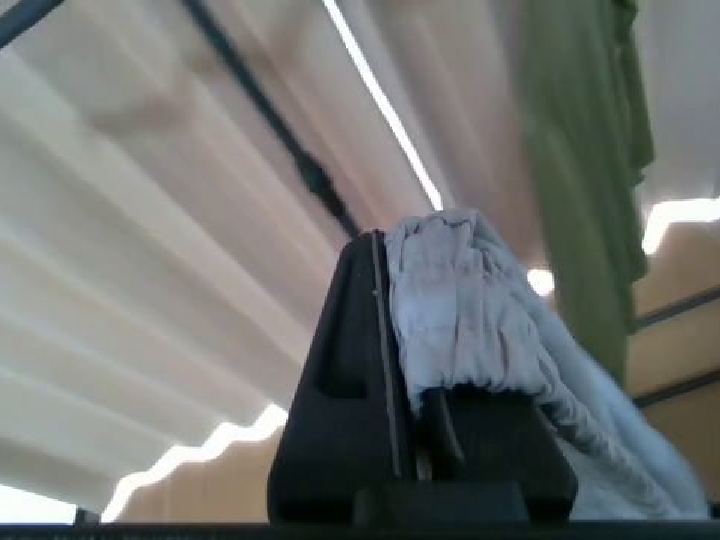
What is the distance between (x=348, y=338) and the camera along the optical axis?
9.1cm

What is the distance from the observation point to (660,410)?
3.269 ft

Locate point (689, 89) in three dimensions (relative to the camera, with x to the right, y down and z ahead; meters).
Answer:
(0.567, -0.312, 0.848)

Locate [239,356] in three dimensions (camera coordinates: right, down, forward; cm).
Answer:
(-29.1, 20.7, 117.2)

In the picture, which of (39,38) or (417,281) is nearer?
(417,281)

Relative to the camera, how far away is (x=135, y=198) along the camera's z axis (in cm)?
82.7

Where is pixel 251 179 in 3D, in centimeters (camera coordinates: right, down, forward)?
(-18.8, -15.6, 83.8)

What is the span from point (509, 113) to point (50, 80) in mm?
716

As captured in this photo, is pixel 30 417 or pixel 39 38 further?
pixel 30 417

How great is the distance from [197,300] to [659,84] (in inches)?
37.28

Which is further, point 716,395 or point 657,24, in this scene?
point 716,395

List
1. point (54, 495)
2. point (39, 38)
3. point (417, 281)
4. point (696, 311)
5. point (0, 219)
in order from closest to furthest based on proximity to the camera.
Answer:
point (417, 281) < point (39, 38) < point (0, 219) < point (696, 311) < point (54, 495)

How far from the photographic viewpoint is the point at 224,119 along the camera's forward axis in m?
0.756

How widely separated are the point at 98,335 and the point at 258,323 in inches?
13.20

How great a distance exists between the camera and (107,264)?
2.993ft

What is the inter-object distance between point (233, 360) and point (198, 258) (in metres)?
0.343

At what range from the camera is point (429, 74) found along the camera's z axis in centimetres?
76.2

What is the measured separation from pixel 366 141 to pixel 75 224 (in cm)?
52.5

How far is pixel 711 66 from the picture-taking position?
82.3 cm

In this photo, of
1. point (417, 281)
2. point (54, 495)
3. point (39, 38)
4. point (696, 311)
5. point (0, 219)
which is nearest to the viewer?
point (417, 281)

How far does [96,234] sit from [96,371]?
401 millimetres

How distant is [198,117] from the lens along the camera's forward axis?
74.8 cm

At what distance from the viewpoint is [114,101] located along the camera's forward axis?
706 millimetres
